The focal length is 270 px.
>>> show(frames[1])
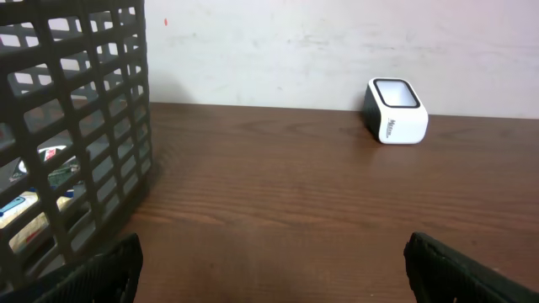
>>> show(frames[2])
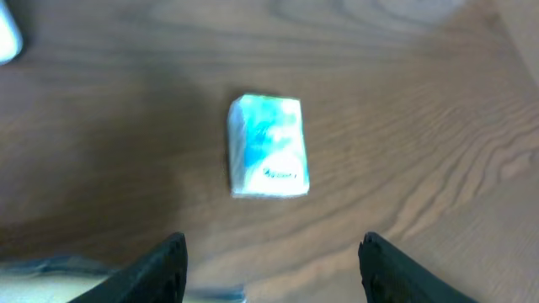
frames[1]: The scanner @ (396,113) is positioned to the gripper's right.
